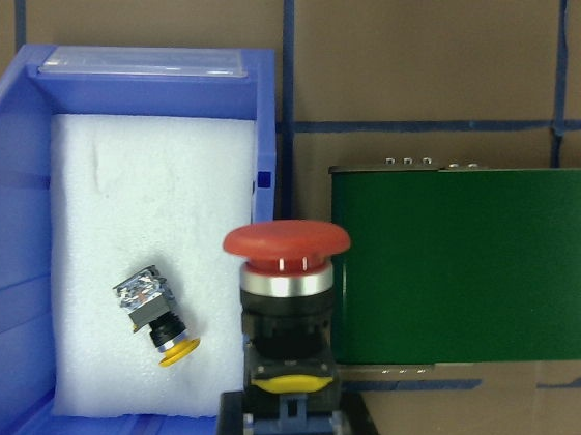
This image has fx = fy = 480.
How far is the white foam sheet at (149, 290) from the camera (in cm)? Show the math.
Real size ~ 25.4 cm
Edges: (147, 412), (153, 117)
Size in the image = sqrt((153 - 147)**2 + (412 - 117)**2) = 295 px
Distance = focal length * real size / size in the image = 480 * 25.4 / 295 = 41.3 cm
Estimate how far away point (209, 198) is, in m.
0.406
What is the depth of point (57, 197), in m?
0.409
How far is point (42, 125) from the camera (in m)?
0.393
